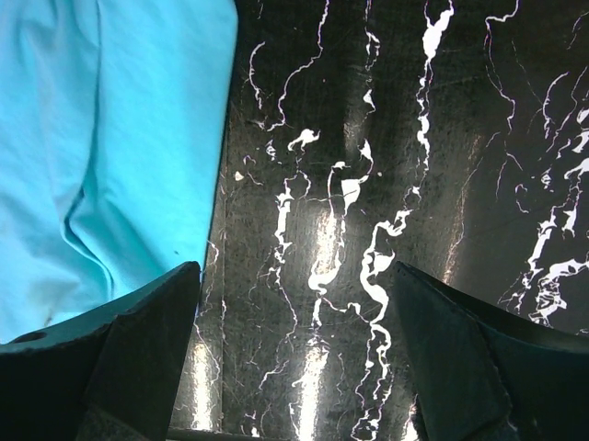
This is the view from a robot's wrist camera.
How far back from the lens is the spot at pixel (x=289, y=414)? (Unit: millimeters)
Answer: Approximately 335 millimeters.
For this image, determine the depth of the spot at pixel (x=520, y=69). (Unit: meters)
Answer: 0.223 meters, roughly.
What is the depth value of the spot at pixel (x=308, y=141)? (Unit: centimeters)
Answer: 24.5 centimeters or so.
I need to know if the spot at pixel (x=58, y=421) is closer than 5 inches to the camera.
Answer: Yes.
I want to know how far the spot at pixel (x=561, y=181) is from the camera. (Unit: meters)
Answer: Roughly 0.246 meters.
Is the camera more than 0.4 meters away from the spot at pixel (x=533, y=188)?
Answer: No.
